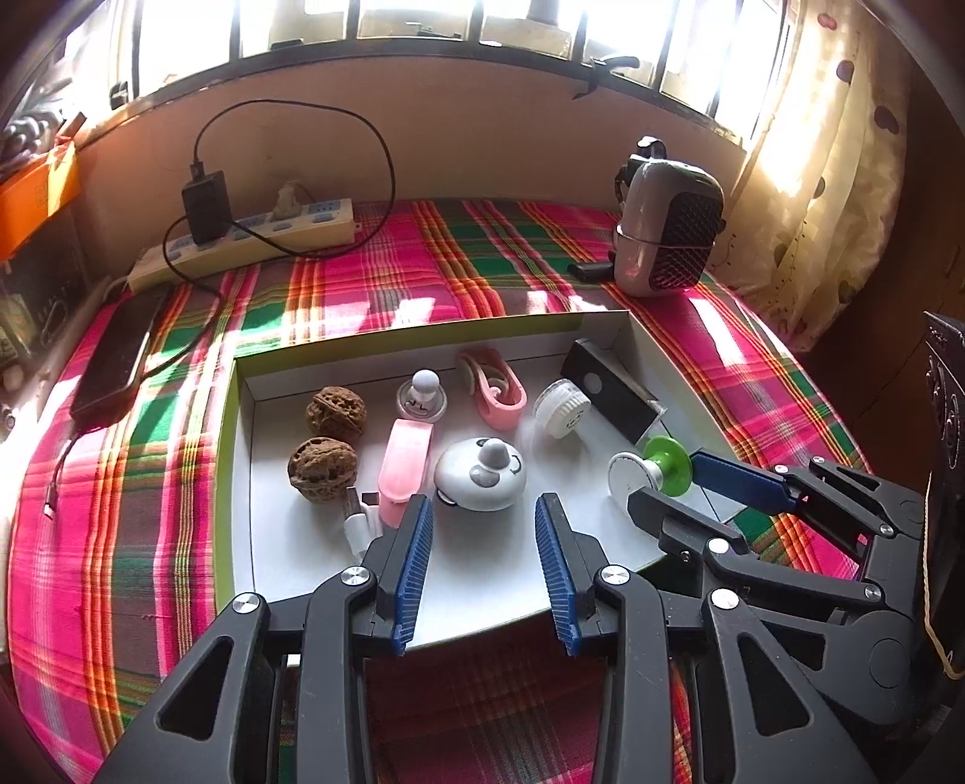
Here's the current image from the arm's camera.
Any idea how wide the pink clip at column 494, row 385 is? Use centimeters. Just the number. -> 2.5
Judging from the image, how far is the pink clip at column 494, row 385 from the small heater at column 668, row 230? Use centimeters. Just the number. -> 20.5
